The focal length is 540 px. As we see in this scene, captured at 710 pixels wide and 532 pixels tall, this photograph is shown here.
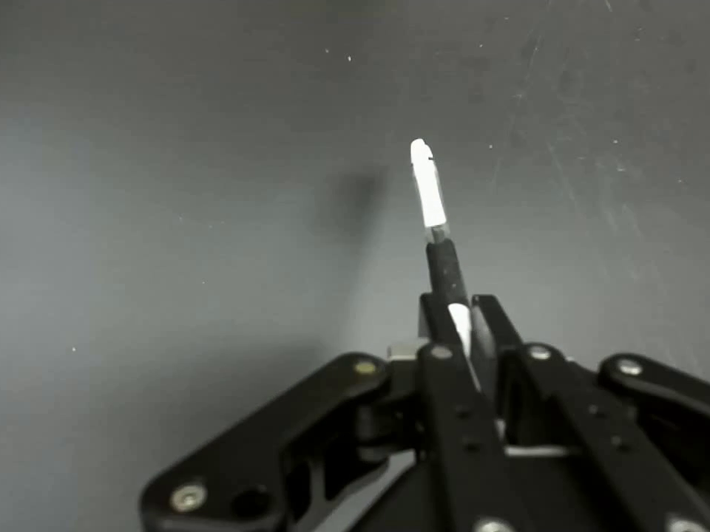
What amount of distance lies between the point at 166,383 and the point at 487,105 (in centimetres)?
23.6

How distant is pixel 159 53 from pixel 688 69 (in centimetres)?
34.4

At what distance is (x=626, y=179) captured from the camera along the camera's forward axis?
1.112ft

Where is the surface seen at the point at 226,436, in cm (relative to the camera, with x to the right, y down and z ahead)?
(-2.3, 3.1, 9.7)

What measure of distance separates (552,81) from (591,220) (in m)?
0.09

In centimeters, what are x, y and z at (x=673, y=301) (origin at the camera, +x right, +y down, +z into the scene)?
(19.5, 2.2, 32.9)

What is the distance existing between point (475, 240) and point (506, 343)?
17.3 centimetres

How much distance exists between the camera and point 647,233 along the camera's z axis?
0.34m

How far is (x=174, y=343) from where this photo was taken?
0.25 metres

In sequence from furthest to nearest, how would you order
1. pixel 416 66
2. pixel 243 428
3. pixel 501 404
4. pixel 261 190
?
pixel 416 66 → pixel 261 190 → pixel 501 404 → pixel 243 428

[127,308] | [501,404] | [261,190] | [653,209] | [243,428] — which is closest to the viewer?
[243,428]

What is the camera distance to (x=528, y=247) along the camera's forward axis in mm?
311

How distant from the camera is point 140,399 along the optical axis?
0.804 feet

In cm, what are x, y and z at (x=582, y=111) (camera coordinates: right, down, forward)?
(14.4, -9.8, 34.1)

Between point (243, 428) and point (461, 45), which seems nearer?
point (243, 428)

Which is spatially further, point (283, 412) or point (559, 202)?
point (559, 202)

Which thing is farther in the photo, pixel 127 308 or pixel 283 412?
pixel 127 308

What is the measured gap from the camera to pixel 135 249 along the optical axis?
259 millimetres

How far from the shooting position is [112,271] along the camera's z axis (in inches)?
10.00

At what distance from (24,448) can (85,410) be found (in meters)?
0.03

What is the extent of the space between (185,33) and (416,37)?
0.13m

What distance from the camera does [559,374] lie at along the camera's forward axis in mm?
118

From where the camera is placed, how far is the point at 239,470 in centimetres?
8.9
